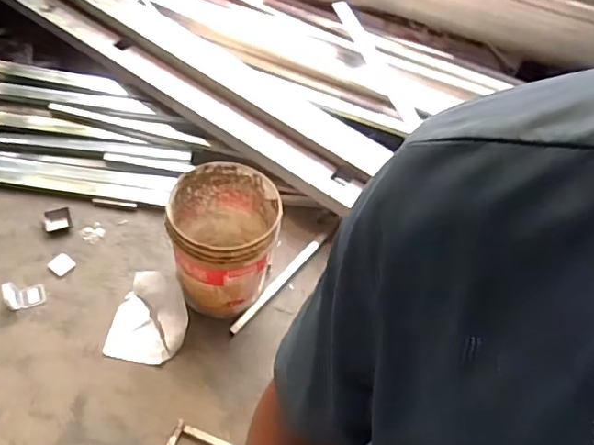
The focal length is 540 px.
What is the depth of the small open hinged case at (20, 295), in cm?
163.7
